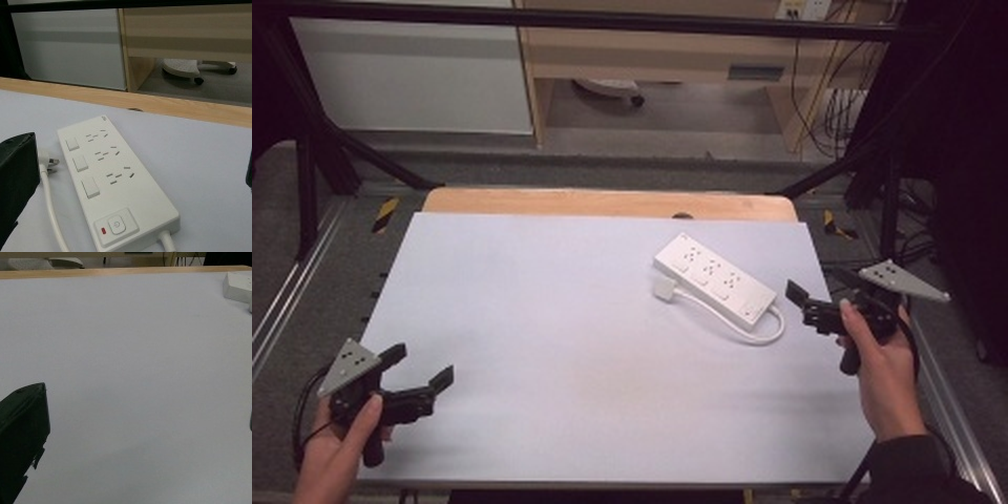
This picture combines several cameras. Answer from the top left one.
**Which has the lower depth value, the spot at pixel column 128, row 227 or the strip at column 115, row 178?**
the spot at pixel column 128, row 227

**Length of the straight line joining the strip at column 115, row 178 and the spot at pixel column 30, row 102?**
32.5 centimeters

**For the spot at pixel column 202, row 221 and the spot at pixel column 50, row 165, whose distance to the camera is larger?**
the spot at pixel column 50, row 165

